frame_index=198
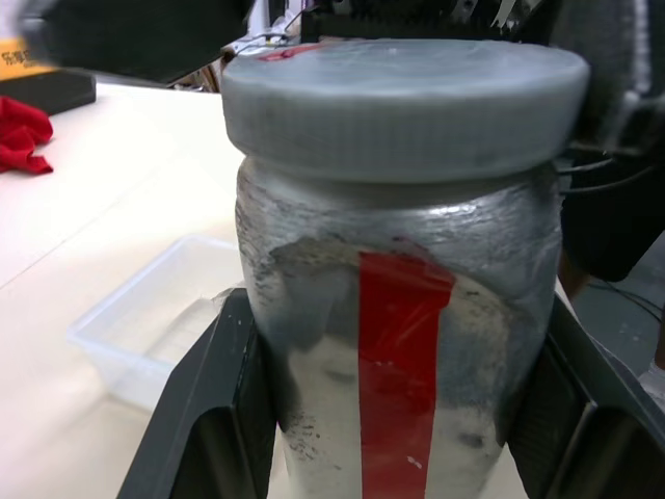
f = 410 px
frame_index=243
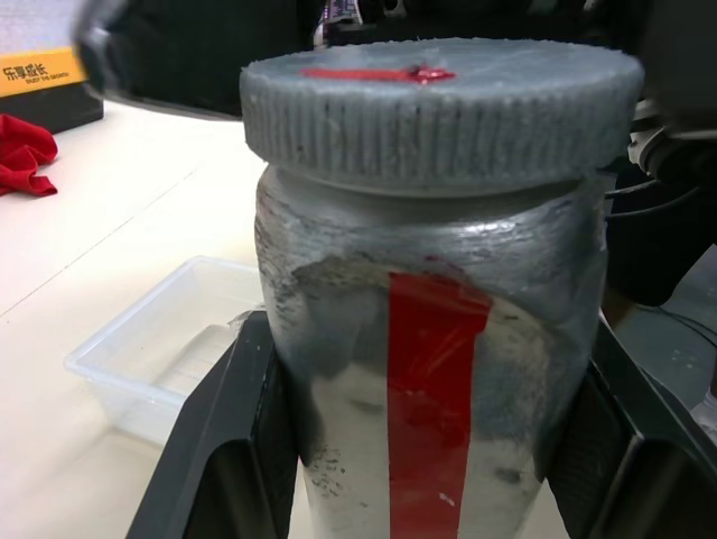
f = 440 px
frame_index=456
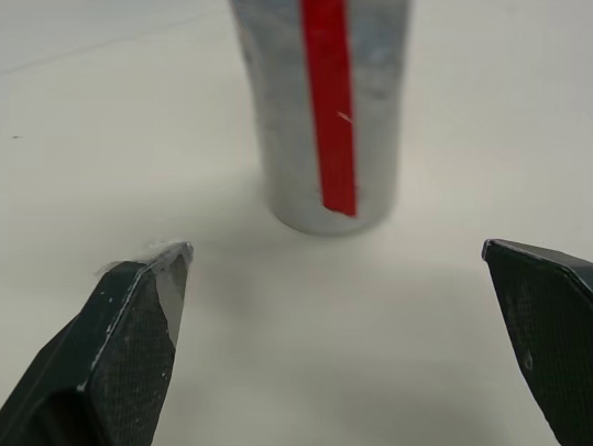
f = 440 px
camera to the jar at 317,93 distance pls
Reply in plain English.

Roughly 11.2 cm.

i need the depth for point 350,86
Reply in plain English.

Looks like 11.2 cm.

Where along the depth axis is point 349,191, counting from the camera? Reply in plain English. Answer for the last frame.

Close to 14.0 cm.

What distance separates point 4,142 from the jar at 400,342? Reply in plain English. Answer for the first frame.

roughly 55.7 cm

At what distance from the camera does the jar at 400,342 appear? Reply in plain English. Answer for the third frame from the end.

5.8 cm from the camera.

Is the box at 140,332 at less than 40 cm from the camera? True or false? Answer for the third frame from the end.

true

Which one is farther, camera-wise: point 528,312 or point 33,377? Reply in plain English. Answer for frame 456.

It's point 528,312.

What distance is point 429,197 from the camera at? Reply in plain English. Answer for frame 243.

Point 429,197 sits about 5.1 cm away.

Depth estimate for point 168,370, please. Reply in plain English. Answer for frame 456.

Close to 8.3 cm.

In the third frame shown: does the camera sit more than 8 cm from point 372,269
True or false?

true

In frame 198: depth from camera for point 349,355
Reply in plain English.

Maybe 6.1 cm.

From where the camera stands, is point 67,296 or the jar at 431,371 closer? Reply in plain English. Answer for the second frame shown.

The jar at 431,371, I think.

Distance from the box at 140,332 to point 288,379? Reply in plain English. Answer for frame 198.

Just about 21.8 cm.

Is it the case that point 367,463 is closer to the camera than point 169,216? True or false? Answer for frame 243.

true

